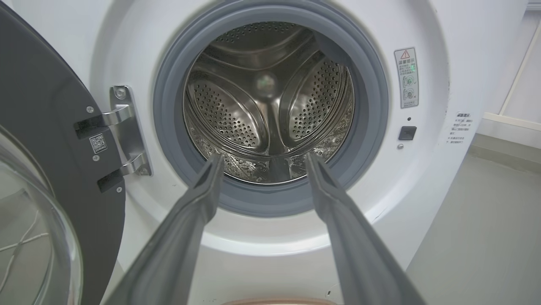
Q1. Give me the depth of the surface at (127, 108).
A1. 29 centimeters

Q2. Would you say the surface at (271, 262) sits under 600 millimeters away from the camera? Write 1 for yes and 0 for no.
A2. 1

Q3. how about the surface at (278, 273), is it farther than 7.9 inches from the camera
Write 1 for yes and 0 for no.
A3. 1

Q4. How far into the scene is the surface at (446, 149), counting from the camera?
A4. 31 centimeters

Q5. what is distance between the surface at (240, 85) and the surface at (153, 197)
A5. 42 centimeters

